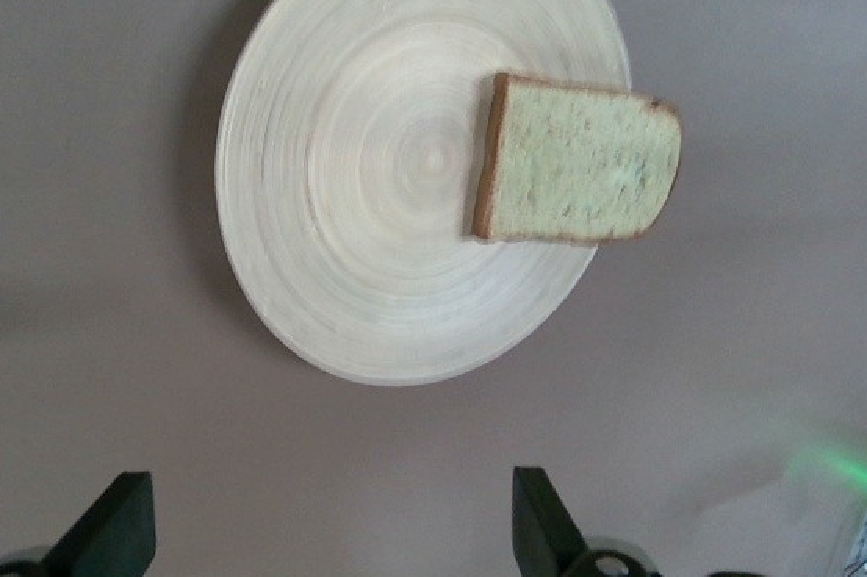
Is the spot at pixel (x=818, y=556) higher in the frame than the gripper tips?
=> No.
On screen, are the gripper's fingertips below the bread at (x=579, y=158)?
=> Yes.
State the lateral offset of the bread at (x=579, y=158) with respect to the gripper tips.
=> 152mm to the right, more or less.
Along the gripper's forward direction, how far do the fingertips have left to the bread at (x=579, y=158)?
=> 265mm along the approach axis.
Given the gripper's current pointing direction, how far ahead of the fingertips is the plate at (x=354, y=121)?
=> 221mm forward.
